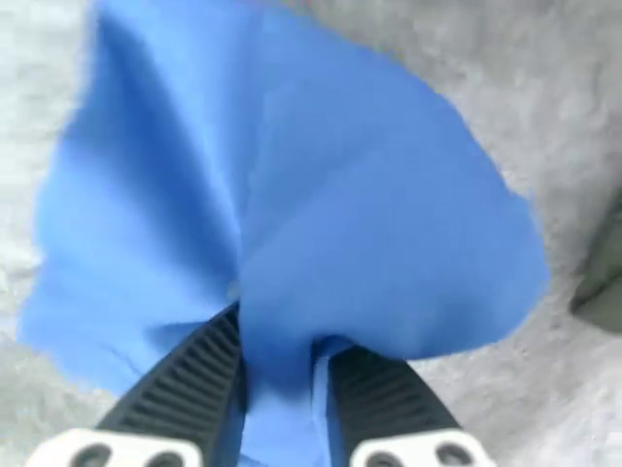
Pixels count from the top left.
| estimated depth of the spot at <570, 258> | 187 mm |
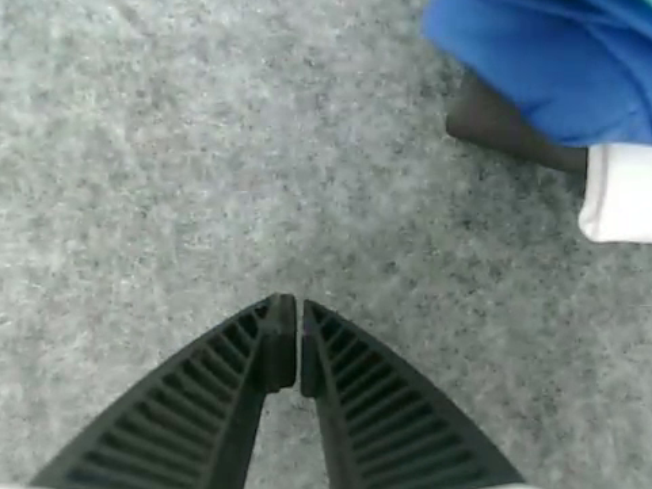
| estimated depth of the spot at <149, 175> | 140 mm |
